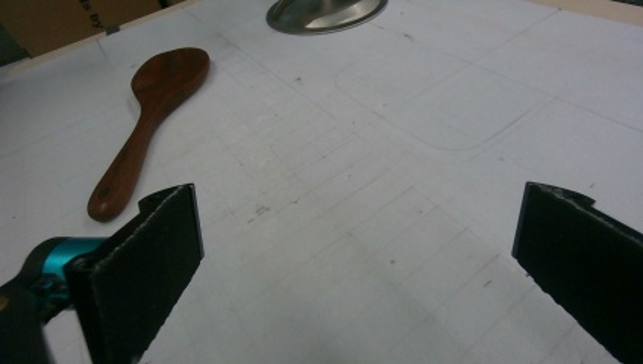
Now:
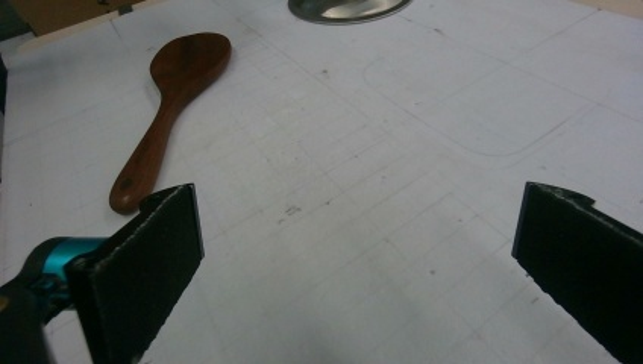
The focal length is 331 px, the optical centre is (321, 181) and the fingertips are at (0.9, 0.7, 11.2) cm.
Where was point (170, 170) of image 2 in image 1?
[149, 178]
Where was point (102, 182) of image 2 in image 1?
[82, 192]
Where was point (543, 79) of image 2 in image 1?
[505, 76]
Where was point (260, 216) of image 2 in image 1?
[231, 217]
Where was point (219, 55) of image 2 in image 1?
[197, 68]
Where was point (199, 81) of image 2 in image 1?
[177, 93]
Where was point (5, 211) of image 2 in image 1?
out of view
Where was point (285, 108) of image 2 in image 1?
[260, 115]
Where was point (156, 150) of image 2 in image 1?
[134, 160]
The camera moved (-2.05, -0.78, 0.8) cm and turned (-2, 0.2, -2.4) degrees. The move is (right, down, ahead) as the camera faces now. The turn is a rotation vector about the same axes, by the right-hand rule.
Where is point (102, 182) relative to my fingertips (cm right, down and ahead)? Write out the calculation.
In image 1: (82, 192)
Lens distortion: small
Corrected for the turn = (82, 192) rotated by (2, -0.2, 2.4) degrees = (80, 170)
Disparity in x = 80 - 102 = -22 px
Pixels from centre = 80 - 321 = -241 px
Depth = (focal length × move right - pixels from centre × move ahead) / disparity = (331 × (-2.05) - (-241) × 0.8) / (-22) = (-678.55 - (-192.8)) / (-22) = -485.75 / (-22) = 22.1 cm
Right of the camera ≈ -14.8 cm
Down from the camera ≈ 0.1 cm
Offset = (right, down, depth) - fingertips = (-14.8, 0.1, 22.1) - (0.9, 0.7, 11.2) = (-15.7, -0.6, 10.9) cm
Between the fingers? no
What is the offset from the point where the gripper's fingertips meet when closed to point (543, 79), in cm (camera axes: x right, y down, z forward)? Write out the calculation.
In image 1: (505, 76)
Lens distortion: small
Corrected for the turn = (505, 76) rotated by (2, -0.2, 2.4) degrees = (510, 71)
Disparity in x = 510 - 543 = -33 px
Pixels from centre = 510 - 321 = 189 px
Depth = (focal length × move right - pixels from centre × move ahead) / disparity = (331 × (-2.05) - 189 × 0.8) / (-33) = (-678.55 - 151.2) / (-33) = -829.75 / (-33) = 25.1 cm
Right of the camera ≈ 17.0 cm
Down from the camera ≈ -7.8 cm
Offset = (right, down, depth) - fingertips = (17.0, -7.8, 25.1) - (0.9, 0.7, 11.2) = (16.1, -8.5, 13.9) cm
Between the fingers? no
